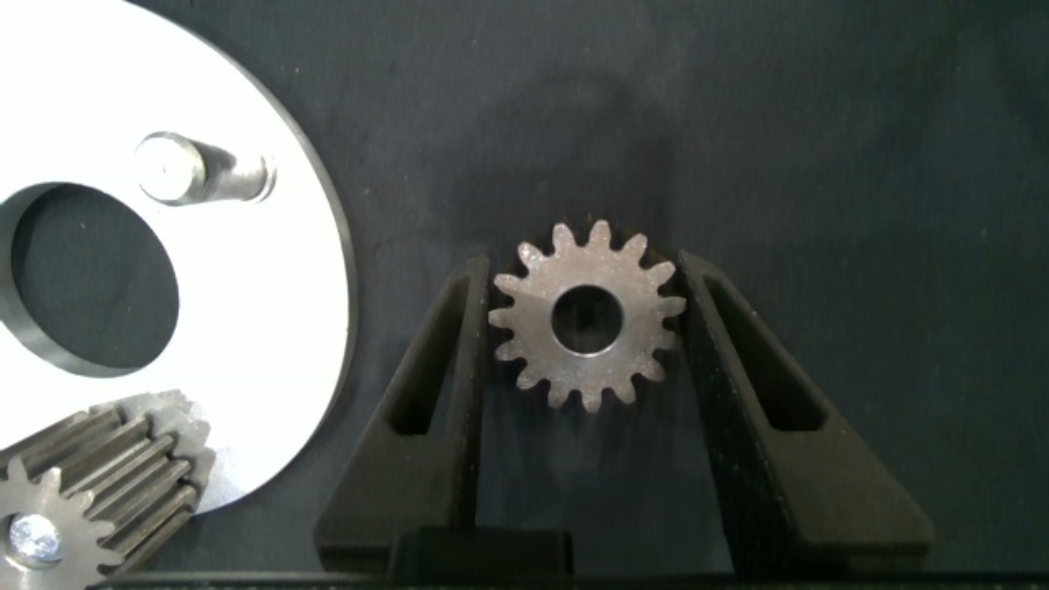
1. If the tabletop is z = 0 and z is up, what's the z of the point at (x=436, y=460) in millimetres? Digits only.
67
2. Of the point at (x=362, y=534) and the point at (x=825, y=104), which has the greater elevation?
point at (x=362, y=534)
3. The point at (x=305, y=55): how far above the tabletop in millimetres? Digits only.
0
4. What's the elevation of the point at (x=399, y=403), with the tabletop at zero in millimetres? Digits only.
56
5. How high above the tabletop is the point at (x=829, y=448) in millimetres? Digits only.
63
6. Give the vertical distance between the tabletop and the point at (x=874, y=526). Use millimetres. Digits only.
74
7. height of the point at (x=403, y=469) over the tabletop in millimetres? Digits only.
68
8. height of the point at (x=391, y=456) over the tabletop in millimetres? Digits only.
66
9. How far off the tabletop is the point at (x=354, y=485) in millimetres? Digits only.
71
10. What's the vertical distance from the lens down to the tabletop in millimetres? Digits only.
132
